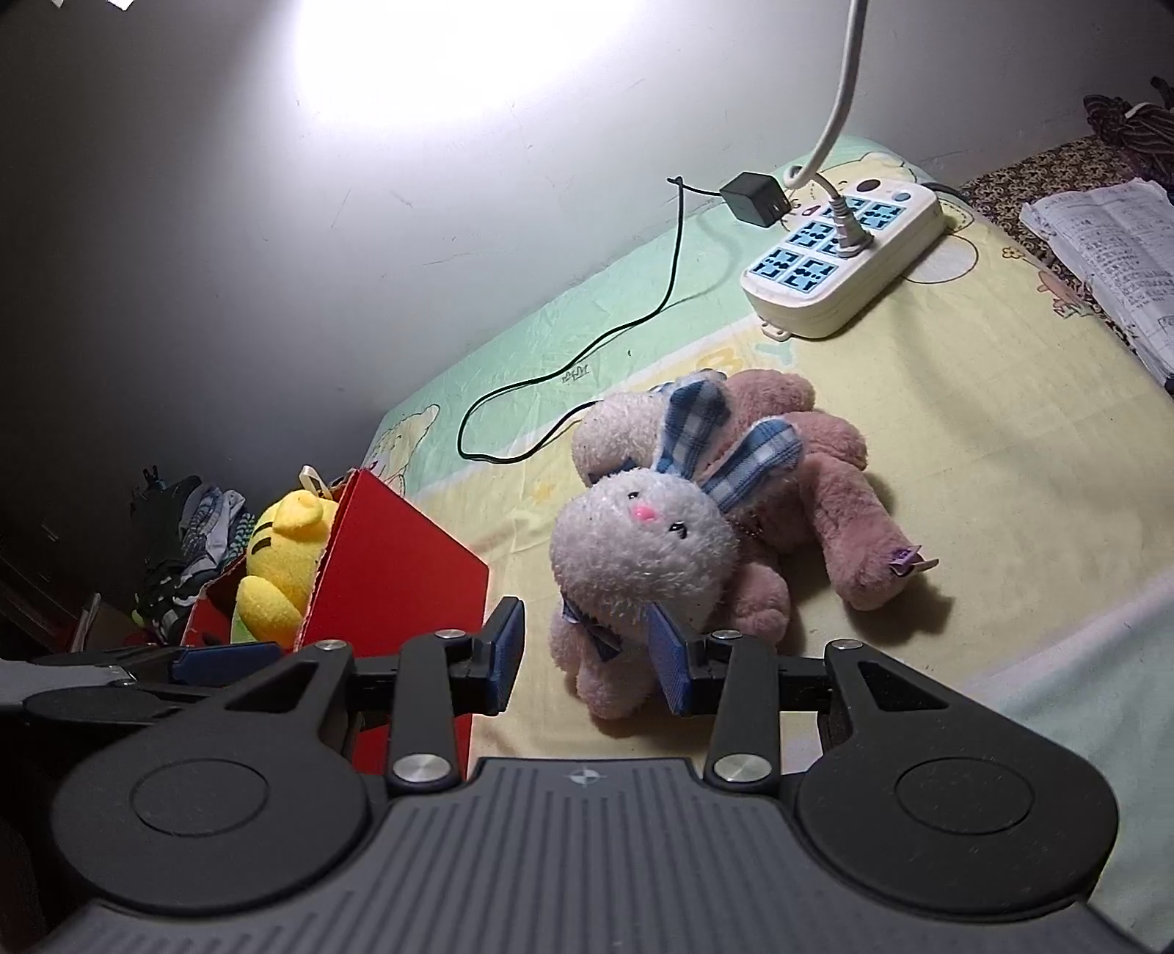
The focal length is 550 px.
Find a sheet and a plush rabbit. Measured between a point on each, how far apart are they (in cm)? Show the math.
Sheet: at (1021, 448), depth ≈ 20.8 cm
Plush rabbit: at (650, 534), depth ≈ 21.3 cm
Gap in the image plane ≈ 19.3 cm
Depth gap = 21.3 − 20.8 = 0.5 cm
Total distance = √(gap in the image plane² + depth gap²) = √(19.3² + 0.5²) = 19.3 cm
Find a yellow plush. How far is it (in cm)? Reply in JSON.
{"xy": [291, 534], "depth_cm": 27.9}
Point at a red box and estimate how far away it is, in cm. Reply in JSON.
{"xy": [393, 581], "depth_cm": 31.9}
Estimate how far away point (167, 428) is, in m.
0.842
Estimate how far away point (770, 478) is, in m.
0.226
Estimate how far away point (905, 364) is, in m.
0.287
